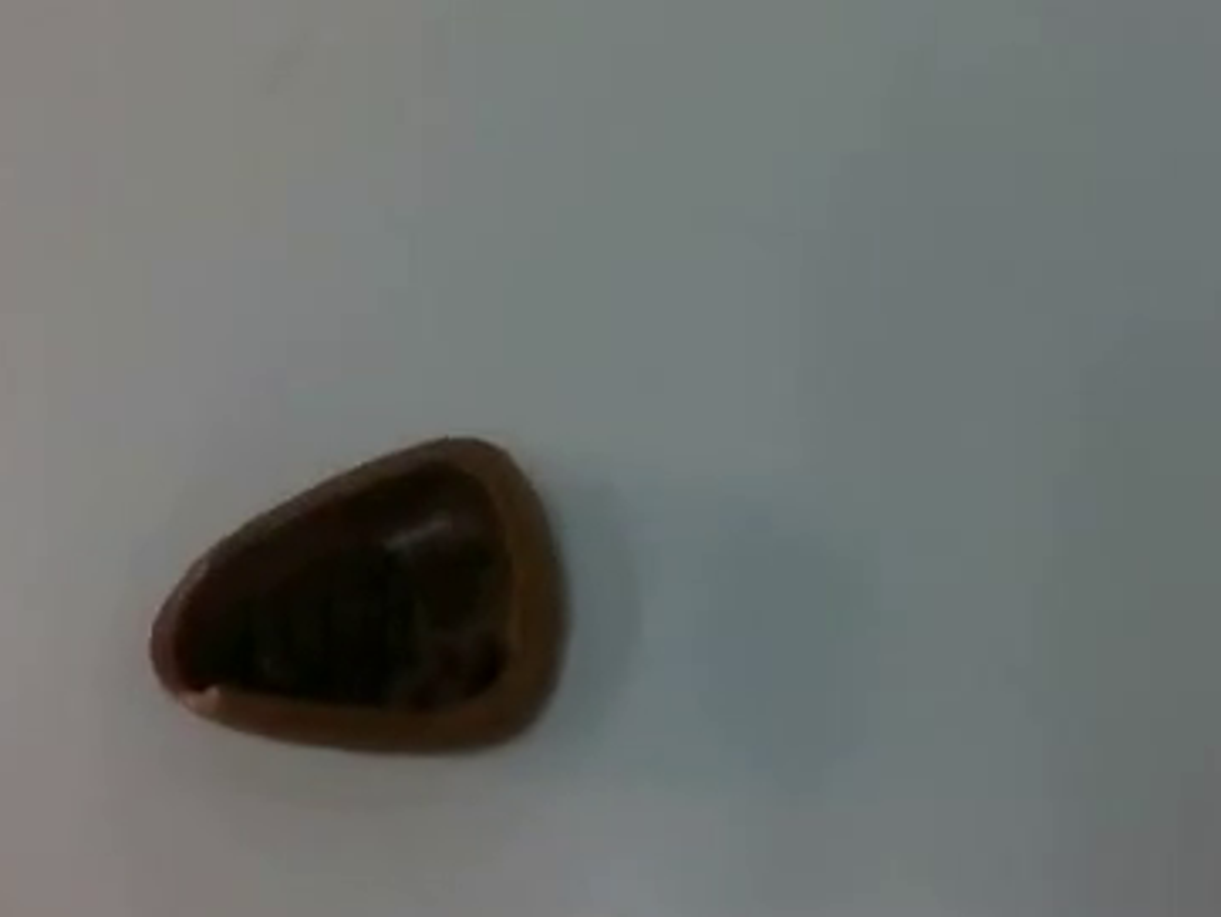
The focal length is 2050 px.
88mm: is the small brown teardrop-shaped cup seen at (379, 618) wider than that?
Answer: no
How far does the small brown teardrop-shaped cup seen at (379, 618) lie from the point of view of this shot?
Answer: 48.5cm
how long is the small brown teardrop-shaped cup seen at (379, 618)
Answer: 9.5cm
